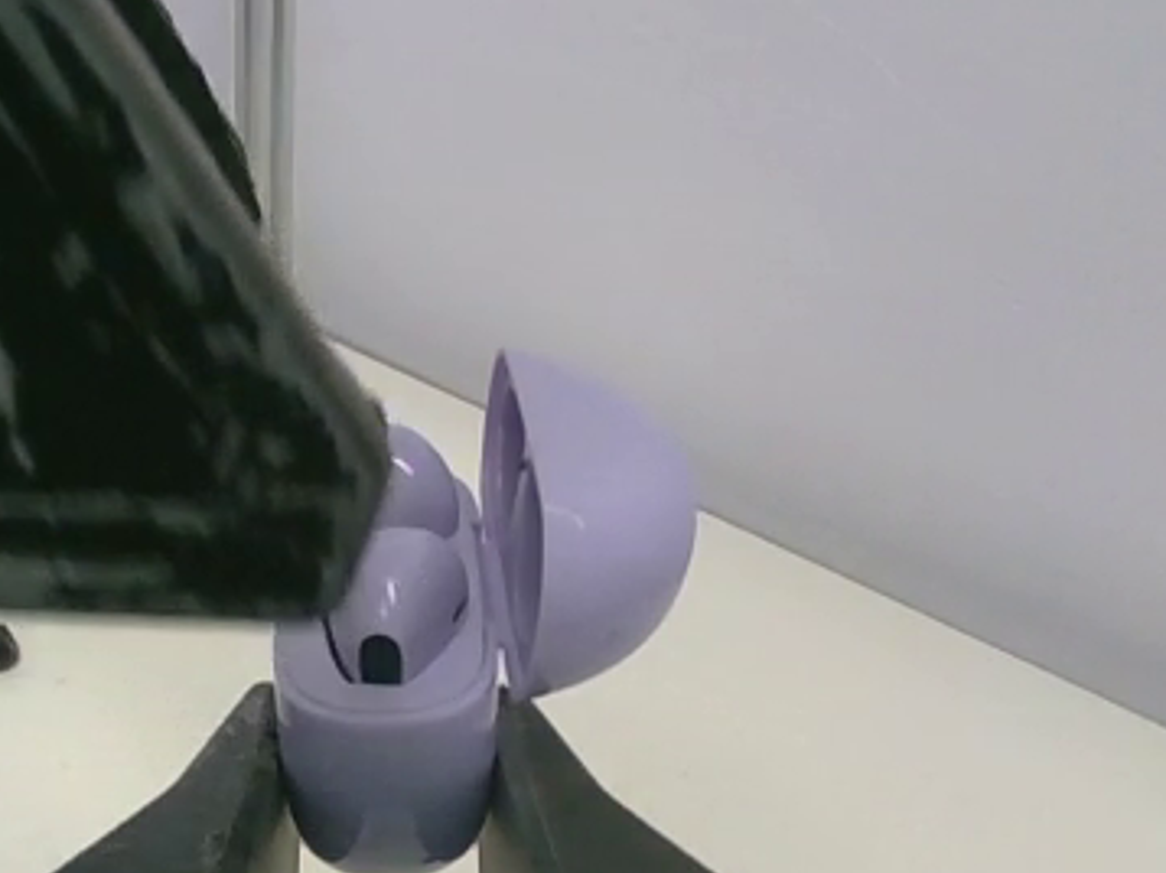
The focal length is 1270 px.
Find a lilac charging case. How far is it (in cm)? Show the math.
Position in the image: (542, 581)
Edges: (290, 802), (628, 405)
Size in the image = √((628 - 290)² + (802 - 405)²) = 521 px
Physical size ≈ 4.8 cm
Depth = focal length · physical size / size in the image = 1270 · 4.8 / 521 = 11.7 cm
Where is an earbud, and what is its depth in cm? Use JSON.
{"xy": [395, 620], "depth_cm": 11.4}
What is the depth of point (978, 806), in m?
0.52
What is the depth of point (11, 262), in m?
0.06
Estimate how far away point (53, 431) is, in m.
0.06
